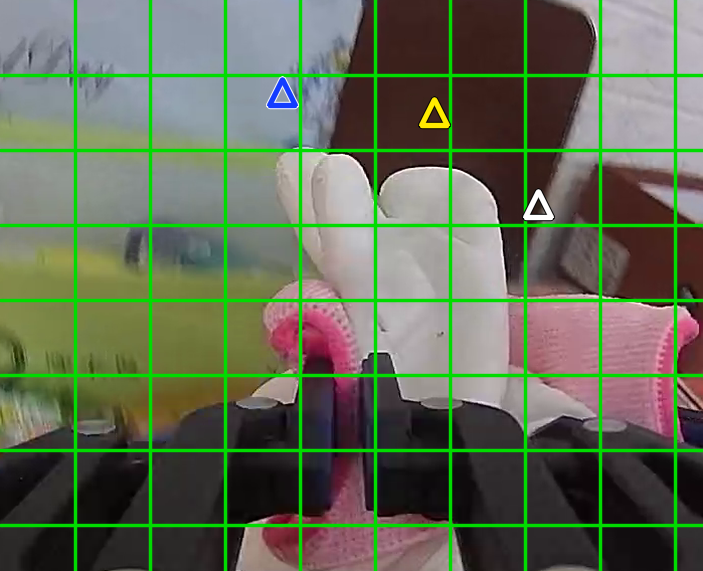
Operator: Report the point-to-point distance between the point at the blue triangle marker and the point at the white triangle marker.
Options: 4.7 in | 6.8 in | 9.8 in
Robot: 9.8 in
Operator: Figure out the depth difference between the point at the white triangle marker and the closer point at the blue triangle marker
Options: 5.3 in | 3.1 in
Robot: 5.3 in
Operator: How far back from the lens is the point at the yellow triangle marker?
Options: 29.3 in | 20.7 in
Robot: 20.7 in
